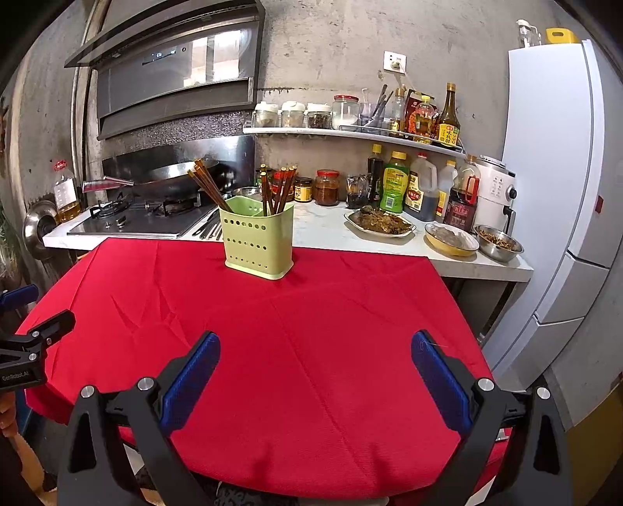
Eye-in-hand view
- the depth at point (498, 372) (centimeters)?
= 72.0
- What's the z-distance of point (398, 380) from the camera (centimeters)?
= 29.1
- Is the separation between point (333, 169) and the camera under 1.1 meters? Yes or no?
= Yes.
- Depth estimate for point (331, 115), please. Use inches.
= 28.0
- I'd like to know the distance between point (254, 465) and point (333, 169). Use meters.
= 0.939
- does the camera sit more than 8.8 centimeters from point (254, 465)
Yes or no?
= Yes.
